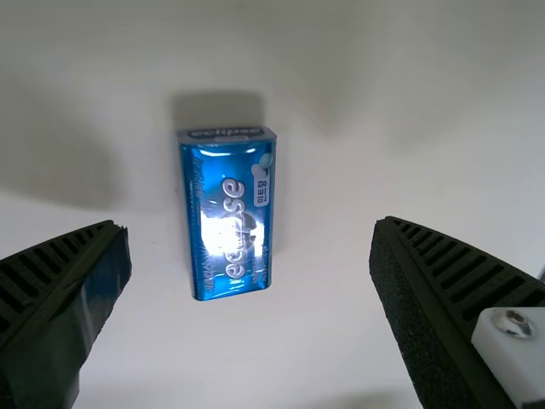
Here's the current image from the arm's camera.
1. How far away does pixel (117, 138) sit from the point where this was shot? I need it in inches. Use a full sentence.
Seen from the camera, pixel (117, 138) lies at a depth of 5 inches.
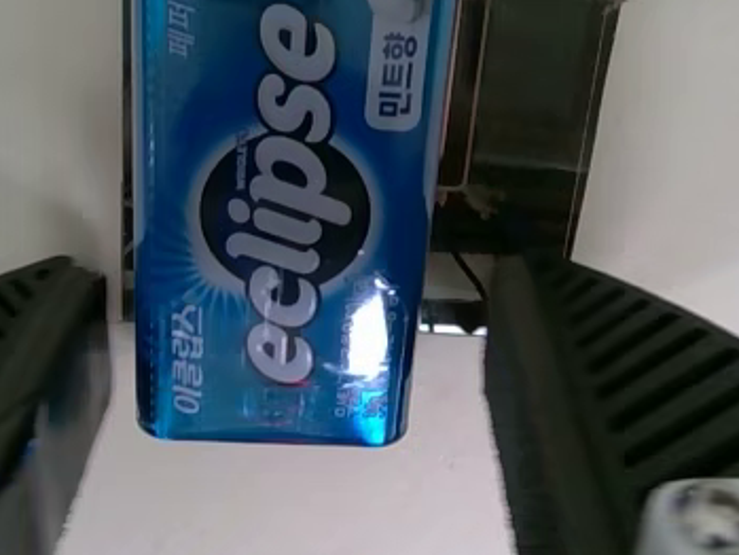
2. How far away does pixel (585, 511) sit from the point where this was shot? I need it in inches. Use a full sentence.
Seen from the camera, pixel (585, 511) lies at a depth of 3 inches.
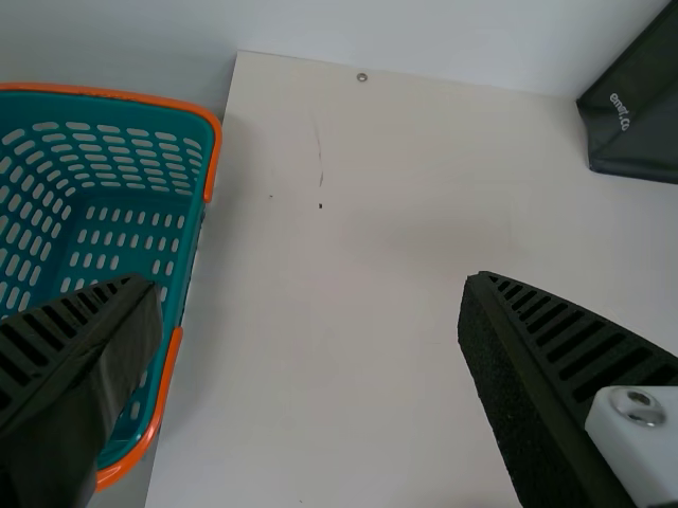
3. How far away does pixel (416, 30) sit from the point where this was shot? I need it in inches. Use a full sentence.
Seen from the camera, pixel (416, 30) lies at a depth of 21 inches.
